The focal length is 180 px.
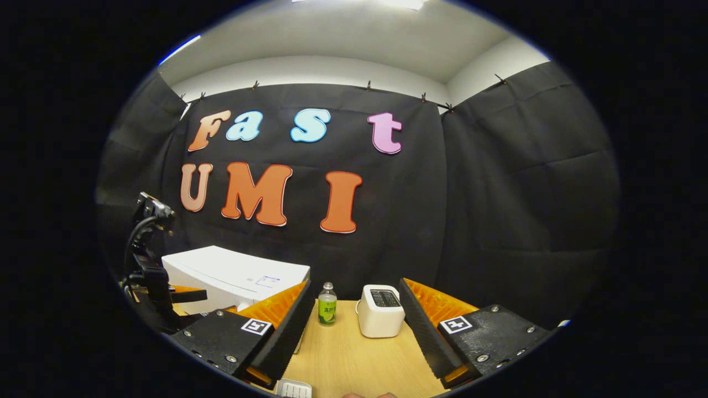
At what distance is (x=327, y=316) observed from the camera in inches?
19.05

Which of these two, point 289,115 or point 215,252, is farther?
point 289,115

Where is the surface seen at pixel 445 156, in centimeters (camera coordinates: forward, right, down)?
(84.1, 50.2, -29.6)

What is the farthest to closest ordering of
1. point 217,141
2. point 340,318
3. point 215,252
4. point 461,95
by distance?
1. point 461,95
2. point 217,141
3. point 340,318
4. point 215,252

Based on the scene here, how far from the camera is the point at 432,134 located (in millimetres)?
839

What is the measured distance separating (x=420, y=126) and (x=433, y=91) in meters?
1.111

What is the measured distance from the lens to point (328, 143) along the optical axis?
76.3 cm

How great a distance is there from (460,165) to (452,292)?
0.715 m

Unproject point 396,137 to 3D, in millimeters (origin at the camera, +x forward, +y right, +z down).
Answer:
(811, 214, -376)

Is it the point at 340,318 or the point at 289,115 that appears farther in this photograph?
the point at 289,115

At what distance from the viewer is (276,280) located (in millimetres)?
388

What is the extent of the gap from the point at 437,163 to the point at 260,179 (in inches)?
34.47

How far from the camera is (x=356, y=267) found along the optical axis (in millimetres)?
733

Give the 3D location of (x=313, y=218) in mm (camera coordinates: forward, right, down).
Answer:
(732, -173, 71)

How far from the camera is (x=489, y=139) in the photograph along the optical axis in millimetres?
589

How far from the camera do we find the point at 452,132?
2.719 ft

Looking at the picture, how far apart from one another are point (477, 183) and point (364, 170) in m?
0.539

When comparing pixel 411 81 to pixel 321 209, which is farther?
pixel 411 81

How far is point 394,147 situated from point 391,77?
126.2 cm

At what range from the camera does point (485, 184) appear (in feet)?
2.005

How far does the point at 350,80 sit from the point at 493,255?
5.889 ft

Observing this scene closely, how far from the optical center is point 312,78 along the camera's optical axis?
1166mm

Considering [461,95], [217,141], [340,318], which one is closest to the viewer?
[340,318]
